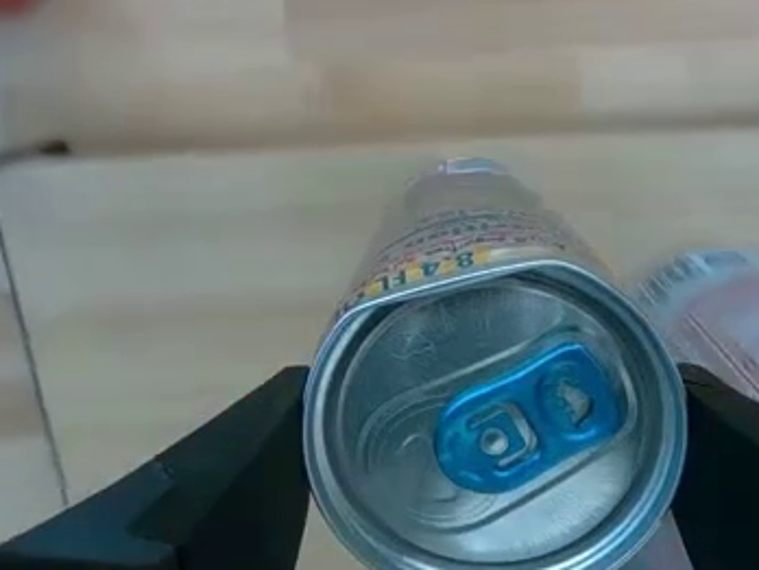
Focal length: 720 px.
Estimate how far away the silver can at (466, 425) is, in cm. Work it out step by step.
Physical span ≈ 5.0 cm
Edges: (347, 546), (609, 283)
Span in the image = √((609 - 347)² + (546 - 283)²) = 371 px
Depth = focal length · physical span / span in the image = 720 · 5.0 / 371 = 9.7 cm
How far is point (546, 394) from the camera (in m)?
0.095
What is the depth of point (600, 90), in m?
0.291
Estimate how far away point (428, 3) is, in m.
0.281
